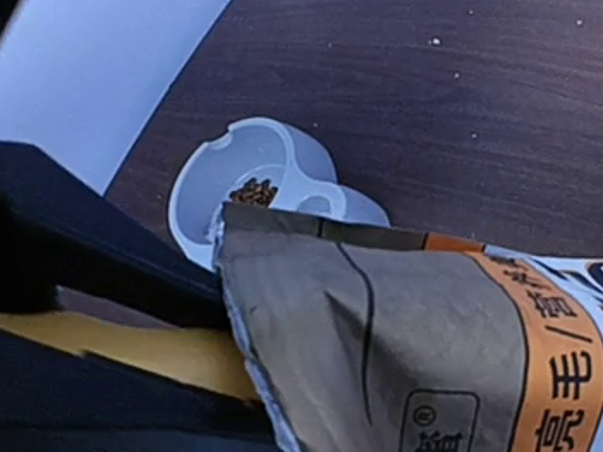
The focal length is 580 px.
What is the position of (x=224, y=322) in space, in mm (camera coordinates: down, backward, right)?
(20, -119, -16)

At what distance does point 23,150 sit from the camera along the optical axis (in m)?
0.114

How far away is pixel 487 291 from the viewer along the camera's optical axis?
0.374 feet

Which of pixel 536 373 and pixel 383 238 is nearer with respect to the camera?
pixel 536 373

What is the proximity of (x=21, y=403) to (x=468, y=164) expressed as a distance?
41.8 centimetres

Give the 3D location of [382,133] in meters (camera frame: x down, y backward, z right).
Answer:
(-0.083, -0.512, 0.071)

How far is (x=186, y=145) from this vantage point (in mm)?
662

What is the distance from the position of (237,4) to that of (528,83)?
46.1 cm

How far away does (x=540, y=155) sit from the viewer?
0.418 metres

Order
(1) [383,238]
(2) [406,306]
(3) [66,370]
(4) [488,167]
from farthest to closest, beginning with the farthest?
(4) [488,167] → (1) [383,238] → (2) [406,306] → (3) [66,370]

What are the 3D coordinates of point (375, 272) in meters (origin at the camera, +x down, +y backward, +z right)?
(0.009, -0.111, 0.014)

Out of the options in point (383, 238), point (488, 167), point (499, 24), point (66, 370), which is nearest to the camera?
point (66, 370)

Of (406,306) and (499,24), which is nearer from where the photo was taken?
(406,306)

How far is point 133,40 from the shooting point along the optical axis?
753 mm

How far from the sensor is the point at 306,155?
0.494 meters

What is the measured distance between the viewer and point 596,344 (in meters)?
0.107

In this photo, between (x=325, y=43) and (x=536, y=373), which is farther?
(x=325, y=43)

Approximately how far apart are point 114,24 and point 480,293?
0.736 m

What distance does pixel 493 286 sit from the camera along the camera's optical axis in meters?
0.116

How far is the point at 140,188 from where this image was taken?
2.206ft

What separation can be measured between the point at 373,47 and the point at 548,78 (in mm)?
194

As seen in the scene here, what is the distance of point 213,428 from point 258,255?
0.034 meters

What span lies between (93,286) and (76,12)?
0.686 m
